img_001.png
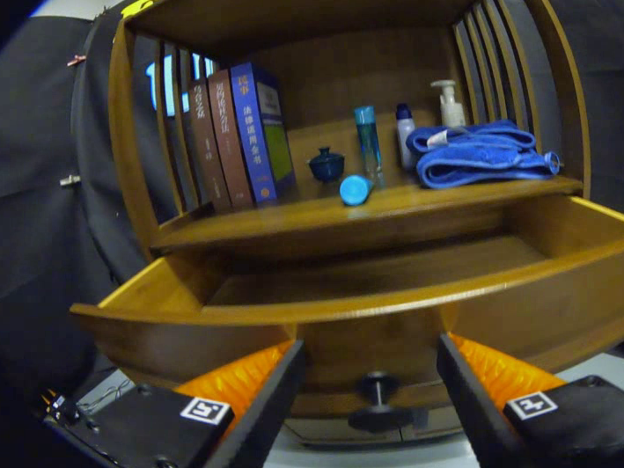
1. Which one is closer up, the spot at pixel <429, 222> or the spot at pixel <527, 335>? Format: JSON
{"result": "spot at pixel <527, 335>"}
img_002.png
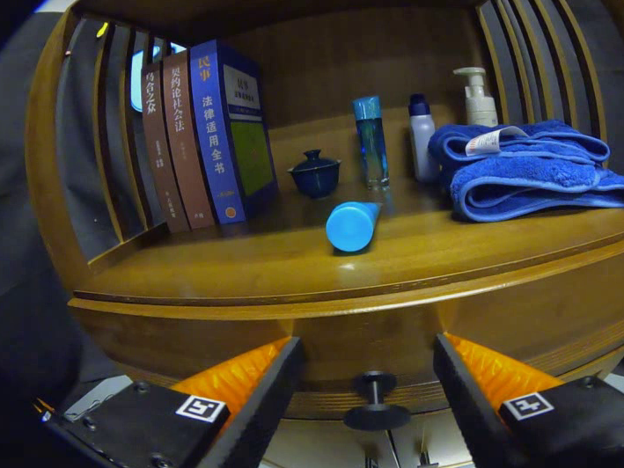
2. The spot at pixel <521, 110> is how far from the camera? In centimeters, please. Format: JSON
{"result_cm": 31.7}
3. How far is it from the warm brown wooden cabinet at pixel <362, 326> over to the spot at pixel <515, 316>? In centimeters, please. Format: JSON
{"result_cm": 8.0}
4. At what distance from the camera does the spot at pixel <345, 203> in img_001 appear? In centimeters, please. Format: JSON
{"result_cm": 33.3}
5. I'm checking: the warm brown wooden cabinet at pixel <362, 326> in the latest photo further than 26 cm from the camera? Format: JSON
{"result": false}
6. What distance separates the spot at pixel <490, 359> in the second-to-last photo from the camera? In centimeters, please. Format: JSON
{"result_cm": 9.3}
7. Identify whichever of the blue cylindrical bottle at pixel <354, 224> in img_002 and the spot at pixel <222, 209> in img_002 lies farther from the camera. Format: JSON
{"result": "spot at pixel <222, 209> in img_002"}
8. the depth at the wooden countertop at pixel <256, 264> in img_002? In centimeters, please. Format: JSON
{"result_cm": 20.3}
